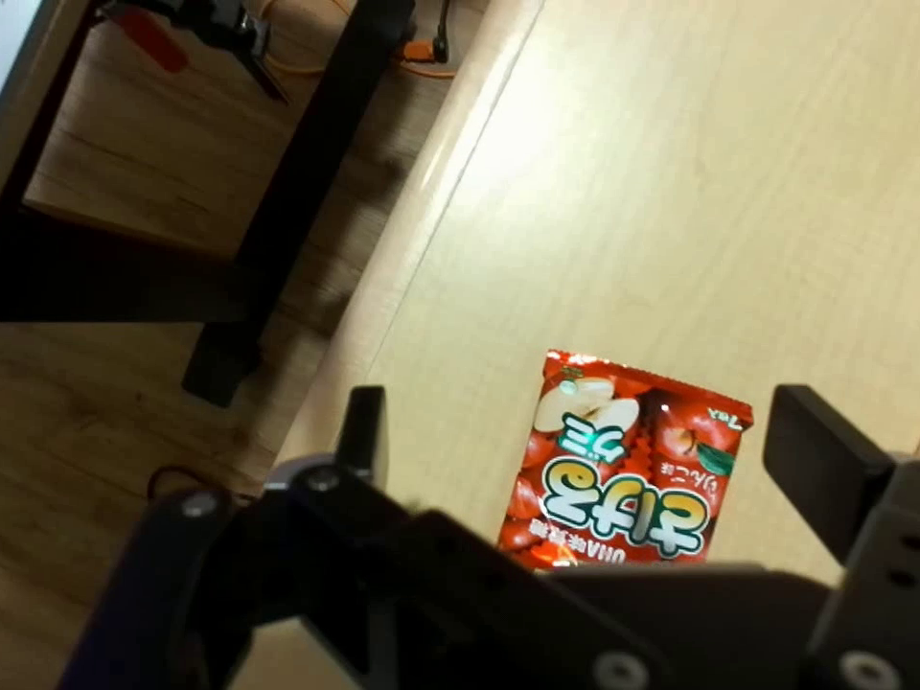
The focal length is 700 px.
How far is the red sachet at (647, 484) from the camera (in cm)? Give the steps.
Physical span ≈ 9.3 cm
Edge pixels: (524, 452), (722, 504)
Span in pixels = sqrt((722 - 524)^2 + (504 - 452)^2) = 205 px
Distance from the camera = focal length * physical span / span in pixels = 700 * 9.3 / 205 = 31.8 cm
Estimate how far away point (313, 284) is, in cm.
114.3
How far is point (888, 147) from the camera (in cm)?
33.4
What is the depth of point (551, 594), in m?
0.082
